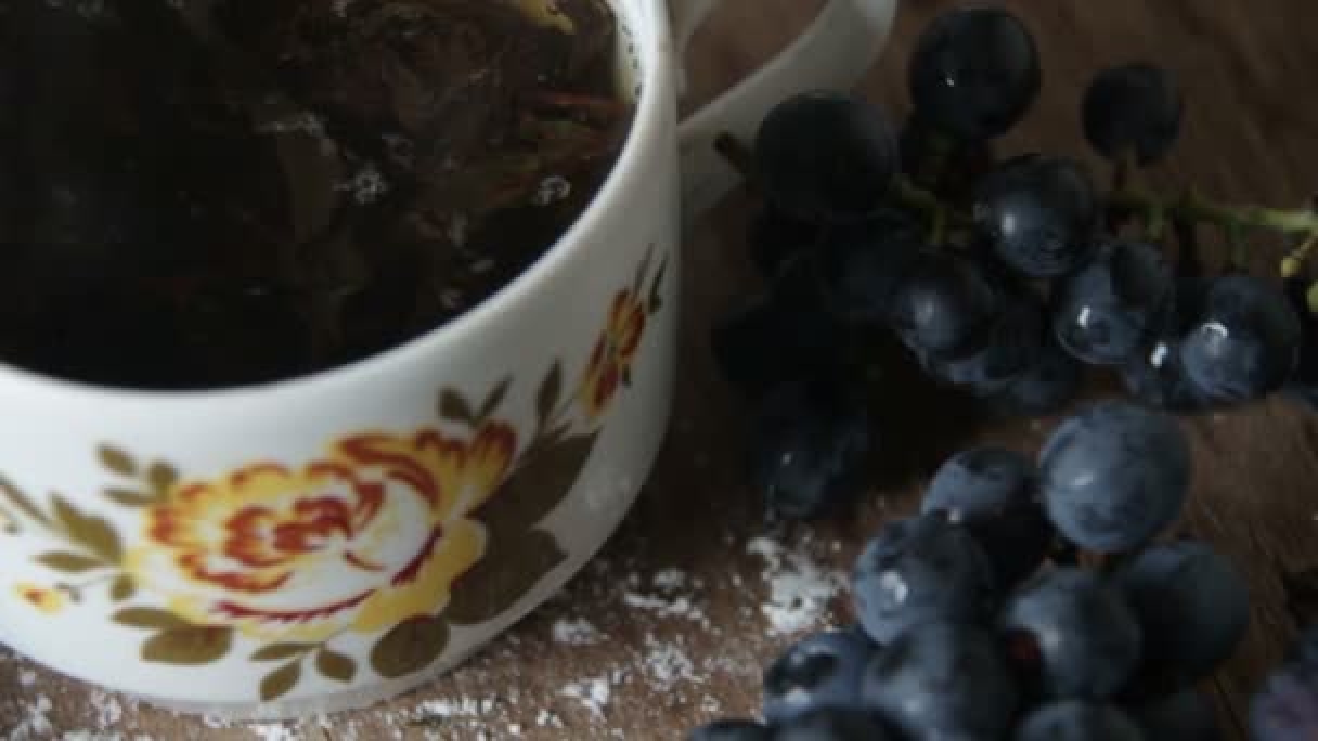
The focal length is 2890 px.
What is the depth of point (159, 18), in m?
0.319
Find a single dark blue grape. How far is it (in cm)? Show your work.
Position in the image: (1115, 475)
Edges: (1050, 518), (1180, 430)
Apparent span = sqrt((1180 - 1050)^2 + (518 - 430)^2) = 157 px
True span ≈ 1.6 cm
Distance = focal length * true span / apparent span = 2890 * 1.6 / 157 = 29.5 cm
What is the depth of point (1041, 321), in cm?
33.0
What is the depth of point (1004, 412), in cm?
34.6
